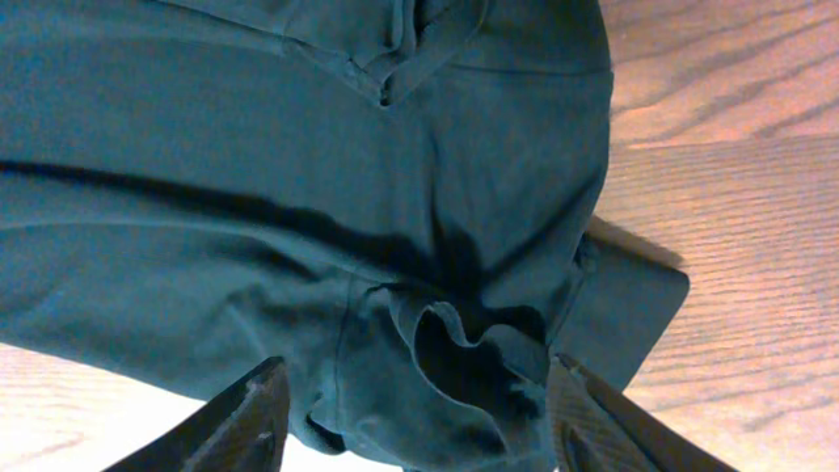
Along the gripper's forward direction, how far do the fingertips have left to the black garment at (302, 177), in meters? Approx. 0.180 m.
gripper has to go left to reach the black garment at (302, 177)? Yep.
